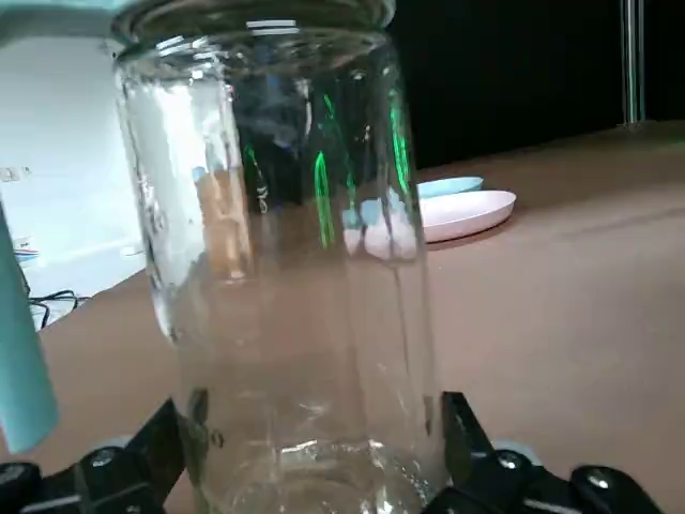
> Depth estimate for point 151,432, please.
11.2 centimeters
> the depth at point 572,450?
15.2 centimeters
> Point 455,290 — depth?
32.0 centimeters
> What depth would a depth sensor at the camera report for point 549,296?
27.6 centimeters
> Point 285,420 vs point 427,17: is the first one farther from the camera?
No
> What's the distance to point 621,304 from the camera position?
24.4 centimeters
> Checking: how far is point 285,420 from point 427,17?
122.2 centimeters
